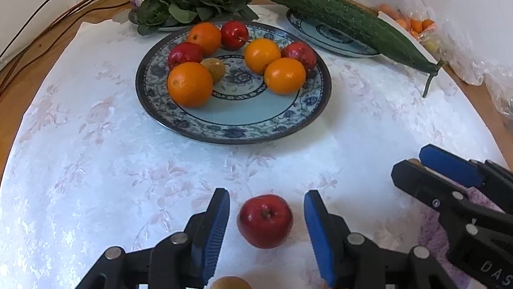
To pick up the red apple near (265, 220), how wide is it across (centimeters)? 2.9 centimeters.
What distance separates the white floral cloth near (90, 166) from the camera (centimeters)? 13.4 centimeters.
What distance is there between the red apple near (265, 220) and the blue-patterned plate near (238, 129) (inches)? 3.0 inches.
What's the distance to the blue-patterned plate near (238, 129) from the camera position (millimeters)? 166 millimeters.
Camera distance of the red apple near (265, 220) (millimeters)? 108 millimeters.
